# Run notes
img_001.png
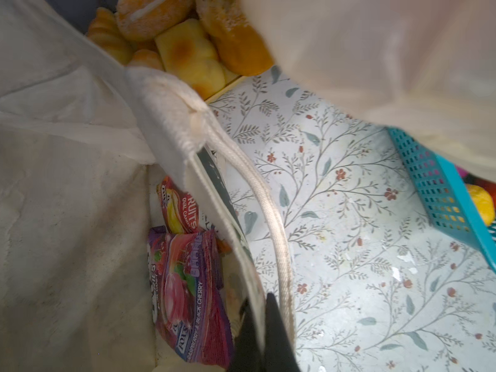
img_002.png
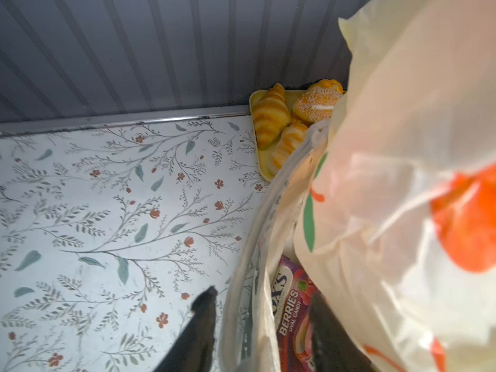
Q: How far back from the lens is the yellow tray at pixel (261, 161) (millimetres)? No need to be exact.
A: 406 mm, roughly.
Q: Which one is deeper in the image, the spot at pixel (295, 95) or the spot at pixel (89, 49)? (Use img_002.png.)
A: The spot at pixel (295, 95) is further.
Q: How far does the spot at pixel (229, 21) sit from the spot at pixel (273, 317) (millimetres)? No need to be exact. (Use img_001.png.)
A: Estimated: 302 mm.
